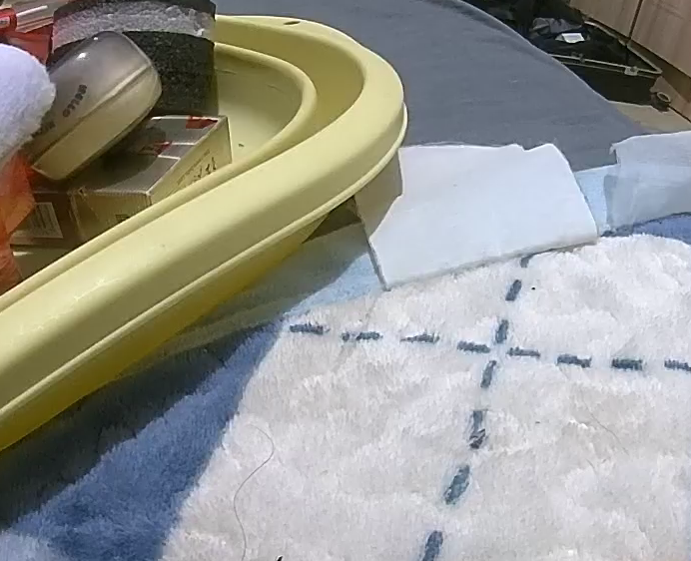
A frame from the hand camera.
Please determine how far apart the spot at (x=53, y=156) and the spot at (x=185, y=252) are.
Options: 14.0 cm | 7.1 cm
7.1 cm
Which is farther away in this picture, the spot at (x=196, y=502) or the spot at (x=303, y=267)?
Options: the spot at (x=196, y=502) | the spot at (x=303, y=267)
the spot at (x=303, y=267)
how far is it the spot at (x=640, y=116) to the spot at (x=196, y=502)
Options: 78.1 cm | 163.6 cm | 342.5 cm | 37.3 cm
163.6 cm
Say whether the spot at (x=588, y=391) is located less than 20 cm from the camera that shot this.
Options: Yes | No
Yes
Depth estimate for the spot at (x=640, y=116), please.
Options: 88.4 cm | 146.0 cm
146.0 cm
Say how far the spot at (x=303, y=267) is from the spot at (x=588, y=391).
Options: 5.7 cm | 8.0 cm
8.0 cm
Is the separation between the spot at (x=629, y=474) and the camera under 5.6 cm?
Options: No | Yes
No
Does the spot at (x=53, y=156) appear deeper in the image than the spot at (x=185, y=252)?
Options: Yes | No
Yes
